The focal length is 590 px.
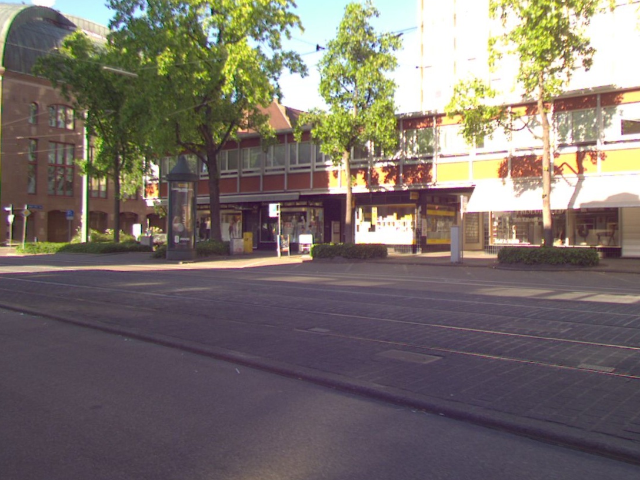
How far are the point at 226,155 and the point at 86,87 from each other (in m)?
10.4

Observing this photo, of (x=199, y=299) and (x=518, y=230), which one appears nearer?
(x=199, y=299)

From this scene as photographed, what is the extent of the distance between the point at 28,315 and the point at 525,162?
24322 mm

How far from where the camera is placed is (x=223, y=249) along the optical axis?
116 ft

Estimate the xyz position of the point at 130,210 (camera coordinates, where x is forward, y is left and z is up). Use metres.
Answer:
(68.72, 21.11, 3.30)

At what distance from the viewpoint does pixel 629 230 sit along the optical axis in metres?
27.3

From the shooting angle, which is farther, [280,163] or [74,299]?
[280,163]

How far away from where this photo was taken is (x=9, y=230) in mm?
65697

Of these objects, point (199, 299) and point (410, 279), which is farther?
point (410, 279)

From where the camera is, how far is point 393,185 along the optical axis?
33.9m

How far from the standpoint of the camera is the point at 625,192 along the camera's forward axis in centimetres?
2488

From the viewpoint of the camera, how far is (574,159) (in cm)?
2698

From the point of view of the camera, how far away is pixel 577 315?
9183 mm

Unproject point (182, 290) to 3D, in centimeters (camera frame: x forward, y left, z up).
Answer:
(1399, 311, -111)

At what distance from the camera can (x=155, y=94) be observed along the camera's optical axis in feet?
102

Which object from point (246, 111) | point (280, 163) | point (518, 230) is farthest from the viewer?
point (280, 163)

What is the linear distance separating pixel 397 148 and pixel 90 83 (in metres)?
22.7

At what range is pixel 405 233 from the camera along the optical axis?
117ft

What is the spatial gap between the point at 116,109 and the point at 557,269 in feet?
104

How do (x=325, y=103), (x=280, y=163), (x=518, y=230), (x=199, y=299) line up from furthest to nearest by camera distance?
(x=280, y=163)
(x=518, y=230)
(x=325, y=103)
(x=199, y=299)

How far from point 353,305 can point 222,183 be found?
33.6m

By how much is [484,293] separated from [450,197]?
25.2 metres

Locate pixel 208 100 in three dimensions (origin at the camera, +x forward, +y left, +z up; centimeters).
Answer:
(3652, 672, 830)
